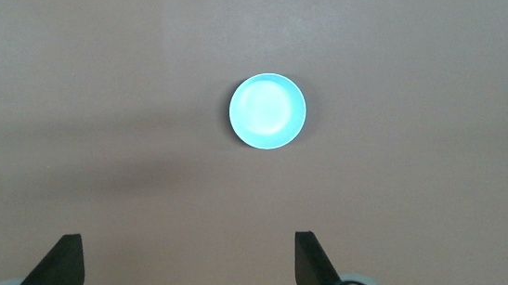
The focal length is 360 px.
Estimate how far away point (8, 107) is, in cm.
60.4
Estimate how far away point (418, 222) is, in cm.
63.0
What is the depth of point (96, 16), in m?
0.586
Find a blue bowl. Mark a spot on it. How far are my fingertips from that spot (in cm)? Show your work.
Where the fingertips would meet: at (189, 239), depth ≈ 16.4 cm
Blue bowl: at (267, 111), depth ≈ 60.3 cm
Ahead = object depth - fingertip depth = 60.3 - 16.4 = 43.9 cm
Right of the fingertips ≈ 10.1 cm
Down from the fingertips ≈ -5.4 cm
Total distance = √(ahead² + right² + down²) = √(43.9² + 10.1² + (-5.4)²) = 45.4 cm
